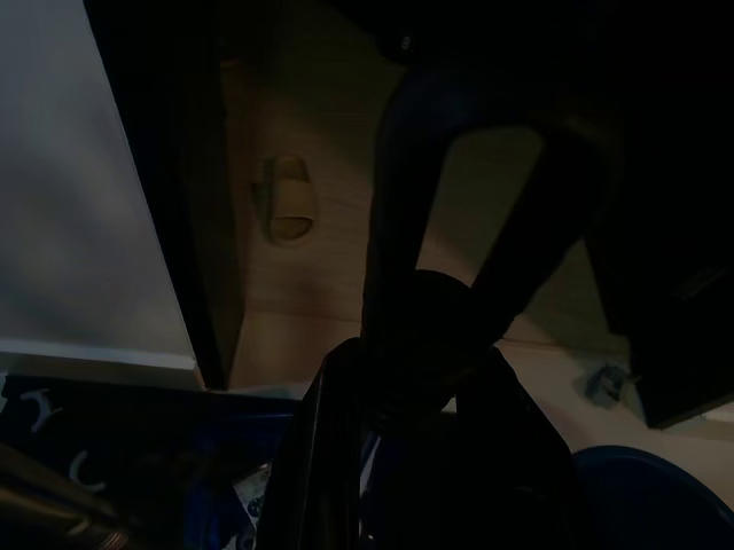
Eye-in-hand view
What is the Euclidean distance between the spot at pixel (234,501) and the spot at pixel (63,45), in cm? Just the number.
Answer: 56.6
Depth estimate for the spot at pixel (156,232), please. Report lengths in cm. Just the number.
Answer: 41.3
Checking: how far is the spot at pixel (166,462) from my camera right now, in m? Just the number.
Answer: 0.637
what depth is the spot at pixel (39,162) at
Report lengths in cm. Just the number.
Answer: 35.5
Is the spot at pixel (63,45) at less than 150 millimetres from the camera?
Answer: no
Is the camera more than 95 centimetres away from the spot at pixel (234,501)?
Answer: no
